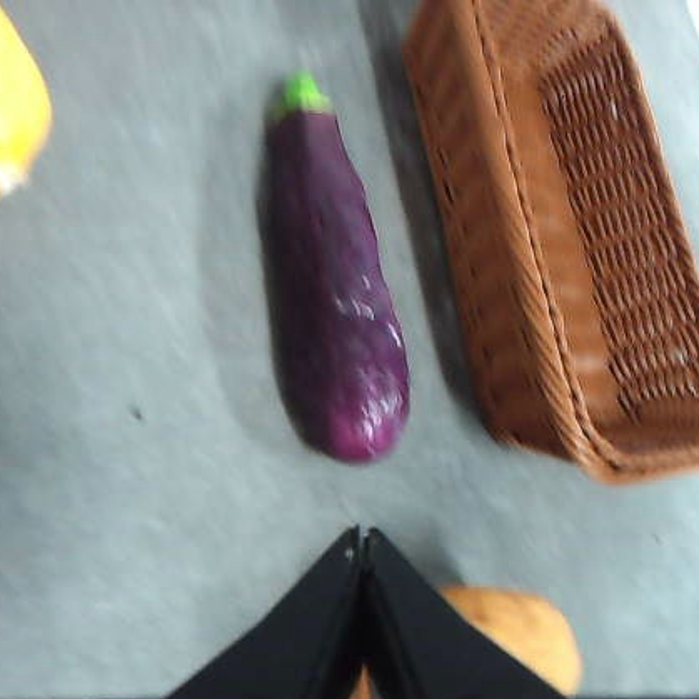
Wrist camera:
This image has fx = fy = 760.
1. Suppose the tan oval potato at 514,624 is centered in the frame; which way should the camera turn to center the dark purple eggplant at 334,292 instead, left or right?
left
2. Which side of the dark purple eggplant at 334,292, left or right from the camera's view, can a gripper come in from sideways with no risk of bumping the tan oval potato at 514,624?
left
3. Taking image rows numbered from the bottom, is the row of the tan oval potato at 514,624 minus the row of the dark purple eggplant at 334,292 positive or negative?
negative
